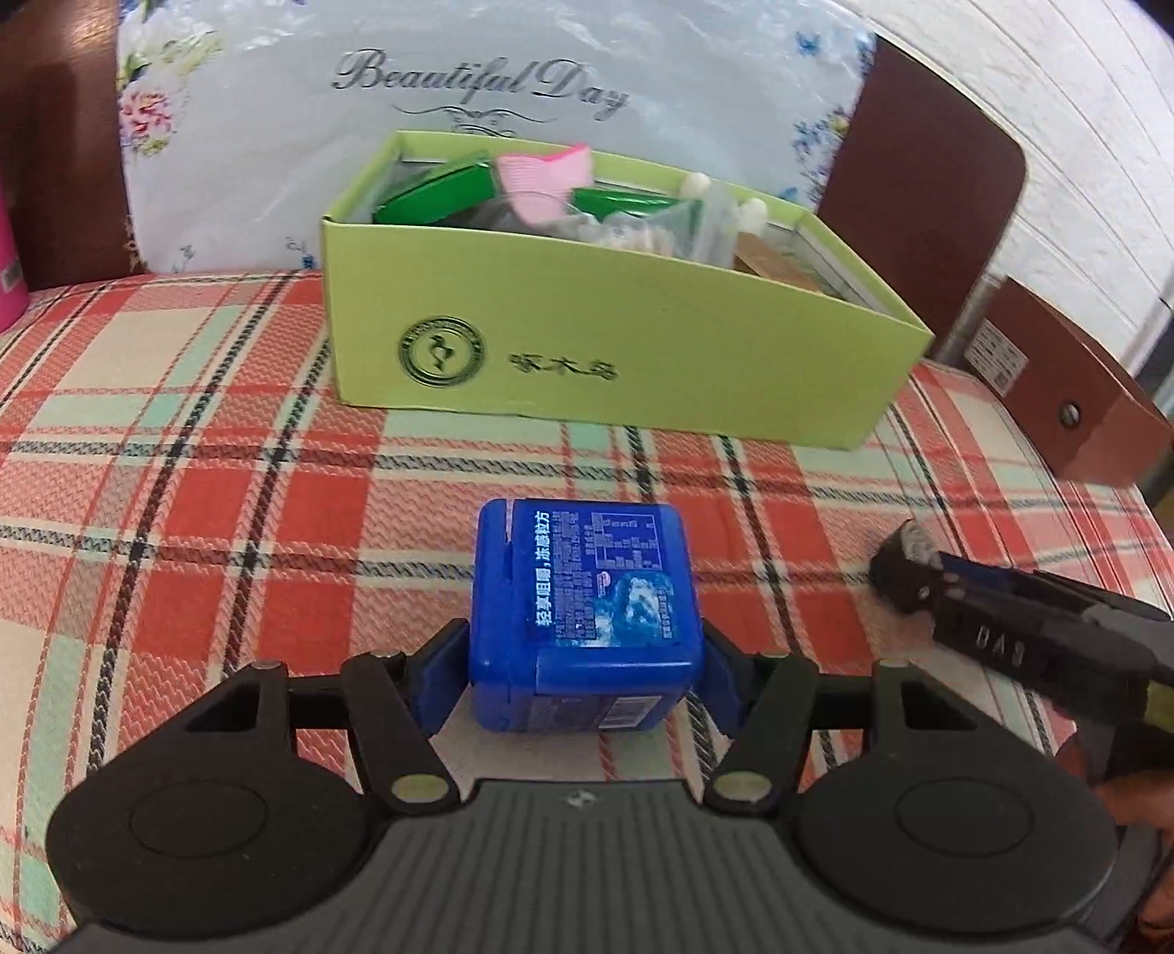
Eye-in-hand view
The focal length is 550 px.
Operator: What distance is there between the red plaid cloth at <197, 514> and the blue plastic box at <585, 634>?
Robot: Approximately 16.0 cm.
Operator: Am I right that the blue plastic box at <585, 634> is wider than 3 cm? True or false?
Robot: True.
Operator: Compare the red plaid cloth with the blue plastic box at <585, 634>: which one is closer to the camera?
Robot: The blue plastic box.
